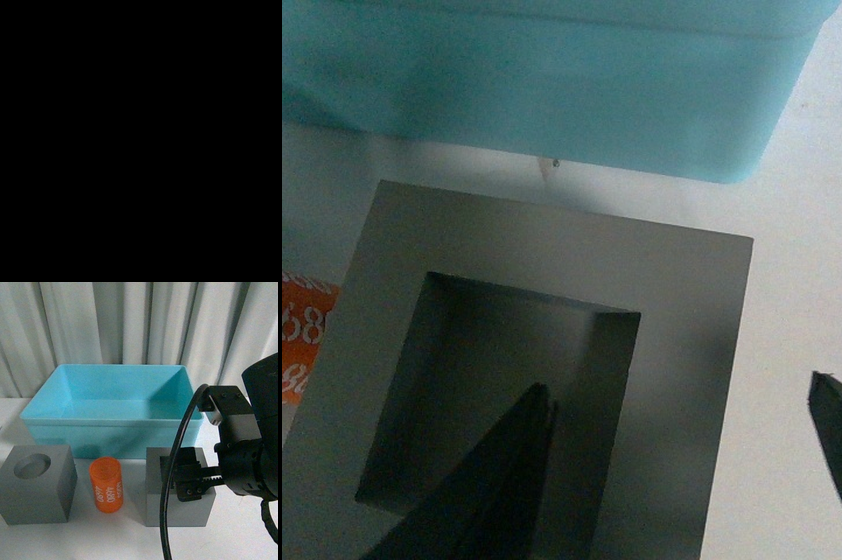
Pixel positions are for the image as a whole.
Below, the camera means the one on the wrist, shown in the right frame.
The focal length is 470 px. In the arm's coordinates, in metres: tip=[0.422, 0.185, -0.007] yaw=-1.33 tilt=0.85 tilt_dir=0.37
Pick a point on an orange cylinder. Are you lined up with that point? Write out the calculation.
Orange cylinder: at (283, 338)
Going straight down, the gripper lands at: (659, 389)
Gap right in the image ~ -0.114 m
Gap up in the image ~ 0.016 m
Image right, in the arm's axes = (cos(yaw), sin(yaw)) = (cos(-1.33), sin(-1.33)) = (0.238, -0.971)
Image up, in the arm's axes = (-sin(yaw), cos(yaw)) = (0.971, 0.238)
Move = gap right * image right + gap up * image up = -0.114 * (0.238, -0.971) + 0.016 * (0.971, 0.238) = (-0.012, 0.115) m
Goal = tip + move = (0.422, 0.185) + (-0.012, 0.115) = (0.410, 0.300) m
Length of the move = sqrt((-0.012)**2 + 0.115**2) = 0.116 m
Lined up (within 0.02 m)? 0.116 >= 0.02, so no
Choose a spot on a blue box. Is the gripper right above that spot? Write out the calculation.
Blue box: at (541, 82)
Going straight down, the gripper lands at: (659, 389)
Gap right in the image ~ -0.034 m
Gap up in the image ~ 0.089 m
Image right, in the arm's axes = (cos(yaw), sin(yaw)) = (cos(-1.33), sin(-1.33)) = (0.238, -0.971)
Image up, in the arm's axes = (-sin(yaw), cos(yaw)) = (0.971, 0.238)
Move = gap right * image right + gap up * image up = -0.034 * (0.238, -0.971) + 0.089 * (0.971, 0.238) = (0.078, 0.054) m
Goal = tip + move = (0.422, 0.185) + (0.078, 0.054) = (0.500, 0.239) m
Length of the move = sqrt(0.078**2 + 0.054**2) = 0.095 m
Lined up (within 0.02 m)? 0.095 >= 0.02, so no
